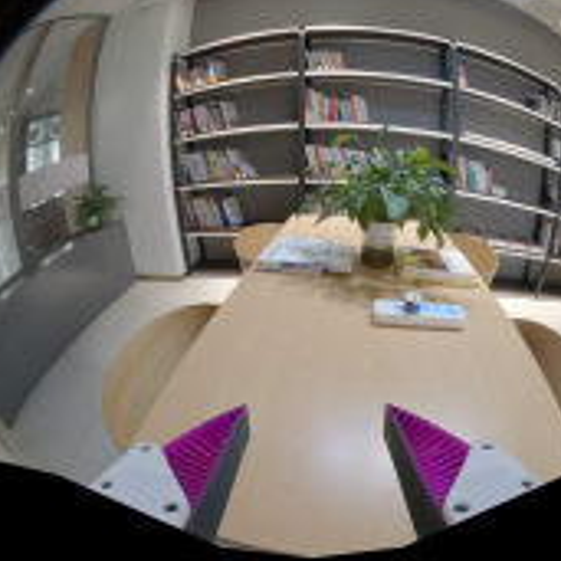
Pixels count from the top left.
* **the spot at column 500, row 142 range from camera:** 1.4 m.
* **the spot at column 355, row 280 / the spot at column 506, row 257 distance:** 2.3 m.
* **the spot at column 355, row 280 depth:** 0.7 m.
